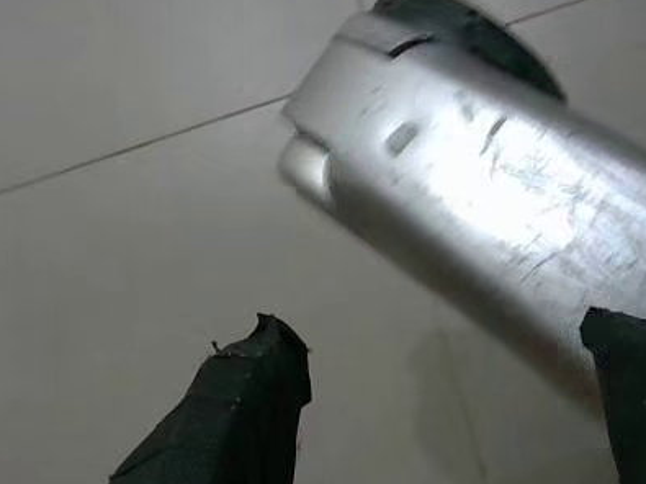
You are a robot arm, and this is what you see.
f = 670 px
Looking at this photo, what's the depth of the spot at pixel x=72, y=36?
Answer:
Maybe 59.1 cm.
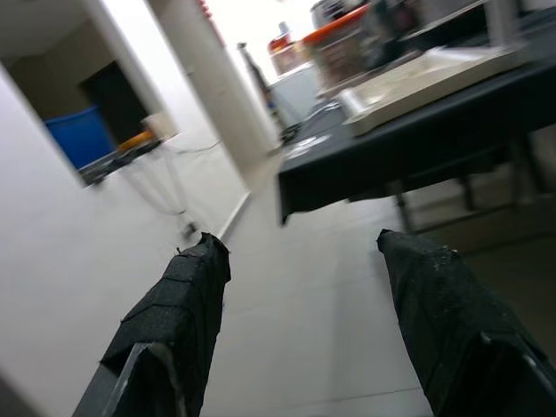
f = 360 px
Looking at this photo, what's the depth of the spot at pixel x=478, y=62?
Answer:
Maybe 77.6 cm.
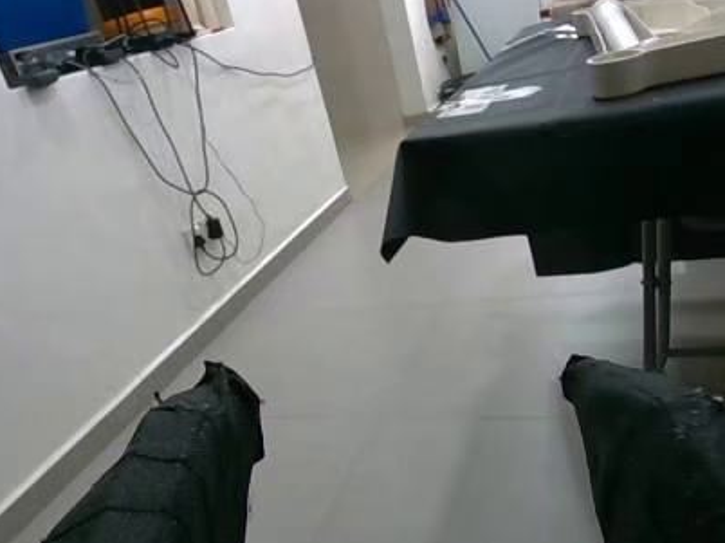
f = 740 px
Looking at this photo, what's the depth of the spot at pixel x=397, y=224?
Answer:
Maybe 71.2 cm.
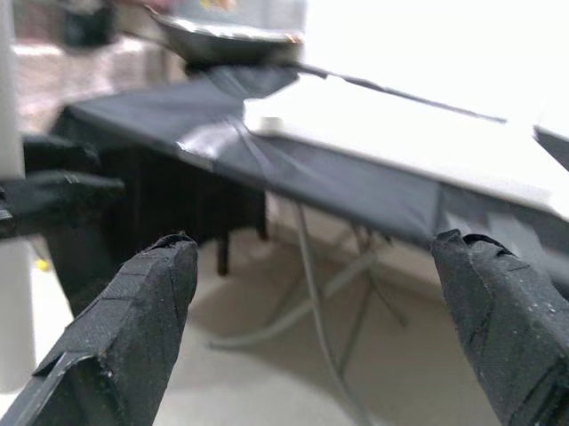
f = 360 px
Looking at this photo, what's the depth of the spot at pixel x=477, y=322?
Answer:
Maybe 8.0 cm.
